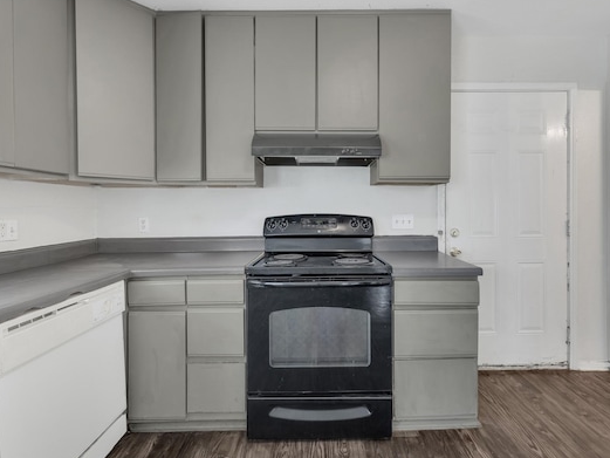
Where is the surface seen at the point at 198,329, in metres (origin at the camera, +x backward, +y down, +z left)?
(-2.08, 0.54, 0.56)

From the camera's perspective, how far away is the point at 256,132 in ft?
7.87

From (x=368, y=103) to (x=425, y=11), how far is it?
2.18ft

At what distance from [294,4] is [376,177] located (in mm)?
1144

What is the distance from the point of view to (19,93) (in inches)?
67.2

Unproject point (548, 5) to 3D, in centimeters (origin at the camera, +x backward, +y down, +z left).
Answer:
(-231, -137, -149)

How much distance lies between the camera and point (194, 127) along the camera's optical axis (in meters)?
2.40

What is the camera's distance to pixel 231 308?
2080 millimetres

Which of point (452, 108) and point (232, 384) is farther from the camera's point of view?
point (452, 108)

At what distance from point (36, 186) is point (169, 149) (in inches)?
29.0

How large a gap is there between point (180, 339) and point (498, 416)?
184 cm

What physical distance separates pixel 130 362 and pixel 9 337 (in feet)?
2.83

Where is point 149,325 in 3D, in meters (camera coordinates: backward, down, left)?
(-2.08, 0.51, 0.82)

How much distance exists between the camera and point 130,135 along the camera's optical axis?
7.47 ft

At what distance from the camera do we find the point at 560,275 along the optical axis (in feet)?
9.04

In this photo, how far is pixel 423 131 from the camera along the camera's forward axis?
2368 mm

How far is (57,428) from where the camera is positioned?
1535 millimetres

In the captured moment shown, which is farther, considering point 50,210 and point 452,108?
point 452,108

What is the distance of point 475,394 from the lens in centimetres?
206

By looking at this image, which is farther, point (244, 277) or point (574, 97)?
point (574, 97)

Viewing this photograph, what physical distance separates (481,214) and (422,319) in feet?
3.80
